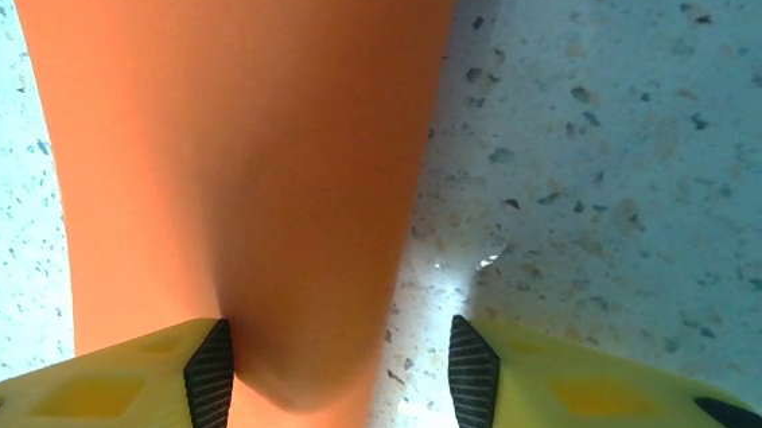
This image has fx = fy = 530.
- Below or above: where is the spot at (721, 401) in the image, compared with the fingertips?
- below
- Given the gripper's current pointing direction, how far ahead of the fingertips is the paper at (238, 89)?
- ~7 millimetres
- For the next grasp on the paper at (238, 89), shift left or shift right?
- left
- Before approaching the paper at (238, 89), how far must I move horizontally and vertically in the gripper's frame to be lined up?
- 16 millimetres left, 45 millimetres up
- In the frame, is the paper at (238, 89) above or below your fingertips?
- above
